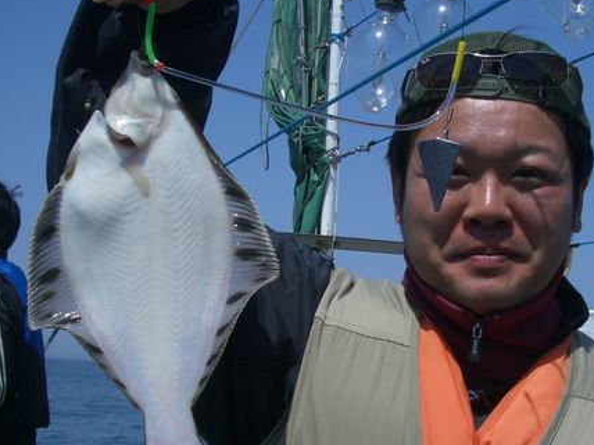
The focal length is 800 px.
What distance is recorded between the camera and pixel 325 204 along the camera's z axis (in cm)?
662

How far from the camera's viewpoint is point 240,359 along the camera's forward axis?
1633 millimetres

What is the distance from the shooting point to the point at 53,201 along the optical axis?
4.72ft

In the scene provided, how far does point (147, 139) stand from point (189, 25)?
35 centimetres

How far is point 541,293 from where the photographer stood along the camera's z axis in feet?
5.64

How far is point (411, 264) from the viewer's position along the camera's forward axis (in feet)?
5.95

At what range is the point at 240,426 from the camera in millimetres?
1672

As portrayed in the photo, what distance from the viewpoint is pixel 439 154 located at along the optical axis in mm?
1616

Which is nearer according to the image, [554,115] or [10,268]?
[554,115]

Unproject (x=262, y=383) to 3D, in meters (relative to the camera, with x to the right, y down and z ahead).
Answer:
(-0.07, 0.33, 1.64)

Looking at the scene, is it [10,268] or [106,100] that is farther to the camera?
[10,268]

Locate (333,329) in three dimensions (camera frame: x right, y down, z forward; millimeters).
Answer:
(79, 229, 1701)

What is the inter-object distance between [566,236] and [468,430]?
18.5 inches

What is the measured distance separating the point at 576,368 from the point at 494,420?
255mm

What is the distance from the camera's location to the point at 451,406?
5.33ft

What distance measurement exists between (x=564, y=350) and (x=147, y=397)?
0.97m

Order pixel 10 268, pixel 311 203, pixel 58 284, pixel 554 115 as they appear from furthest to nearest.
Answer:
pixel 311 203 > pixel 10 268 > pixel 554 115 > pixel 58 284

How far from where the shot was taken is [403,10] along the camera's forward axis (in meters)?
6.56

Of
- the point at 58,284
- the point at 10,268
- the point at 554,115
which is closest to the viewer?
the point at 58,284

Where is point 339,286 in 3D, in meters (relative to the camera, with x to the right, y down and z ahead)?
(0.10, 0.15, 1.82)

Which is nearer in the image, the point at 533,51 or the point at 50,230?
the point at 50,230

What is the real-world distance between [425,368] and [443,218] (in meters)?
0.32

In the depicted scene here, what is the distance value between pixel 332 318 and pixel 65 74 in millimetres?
754
